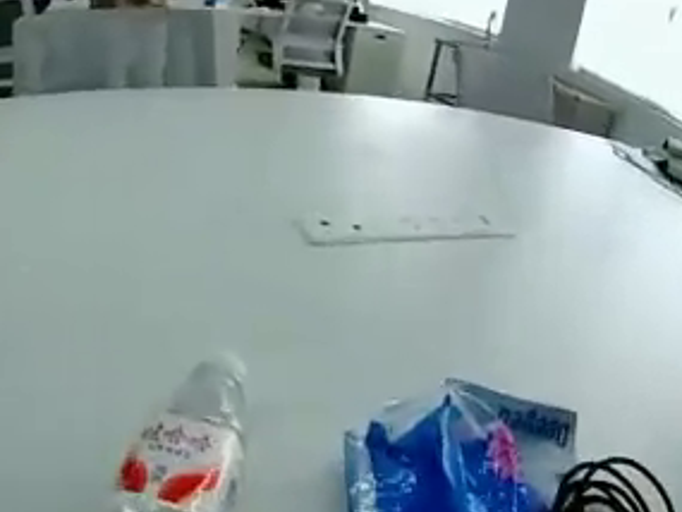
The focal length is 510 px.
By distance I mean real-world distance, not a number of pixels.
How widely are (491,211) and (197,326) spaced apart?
18.01 inches

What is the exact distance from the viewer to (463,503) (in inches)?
8.71

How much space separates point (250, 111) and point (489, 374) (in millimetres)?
637

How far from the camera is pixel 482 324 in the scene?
0.435 meters

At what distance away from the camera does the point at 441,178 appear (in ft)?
2.403

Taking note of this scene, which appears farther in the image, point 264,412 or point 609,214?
point 609,214

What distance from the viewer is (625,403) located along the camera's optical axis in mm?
384

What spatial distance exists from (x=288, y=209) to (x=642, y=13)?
280.2cm

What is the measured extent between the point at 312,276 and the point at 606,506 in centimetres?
30.0

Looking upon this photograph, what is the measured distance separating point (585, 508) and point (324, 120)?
744mm

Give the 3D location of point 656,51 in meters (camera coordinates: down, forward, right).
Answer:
(-1.157, 2.222, 1.762)

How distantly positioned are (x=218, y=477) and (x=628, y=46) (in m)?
3.056

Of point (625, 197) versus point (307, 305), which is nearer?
point (307, 305)

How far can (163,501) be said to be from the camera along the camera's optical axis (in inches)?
6.96

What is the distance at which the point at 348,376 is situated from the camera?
34.2 cm

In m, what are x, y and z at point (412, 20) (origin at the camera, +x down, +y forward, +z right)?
(-1.937, 3.829, 0.638)

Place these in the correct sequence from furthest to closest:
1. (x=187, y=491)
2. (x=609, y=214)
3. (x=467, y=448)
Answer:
1. (x=609, y=214)
2. (x=467, y=448)
3. (x=187, y=491)

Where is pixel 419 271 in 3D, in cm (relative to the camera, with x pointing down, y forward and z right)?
(1.4, 48.7, 7.7)

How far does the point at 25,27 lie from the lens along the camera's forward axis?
78.9cm

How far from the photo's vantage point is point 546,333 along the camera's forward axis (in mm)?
444

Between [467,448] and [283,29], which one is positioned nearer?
[467,448]

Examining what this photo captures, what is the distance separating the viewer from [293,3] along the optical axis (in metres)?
3.100

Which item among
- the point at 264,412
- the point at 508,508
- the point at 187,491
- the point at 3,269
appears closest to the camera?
the point at 187,491
